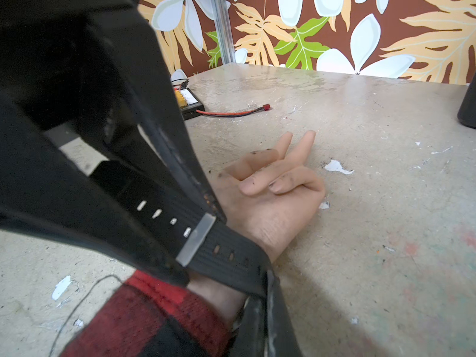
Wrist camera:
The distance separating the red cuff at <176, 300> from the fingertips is 3.9cm.
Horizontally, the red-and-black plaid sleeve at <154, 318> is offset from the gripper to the left.
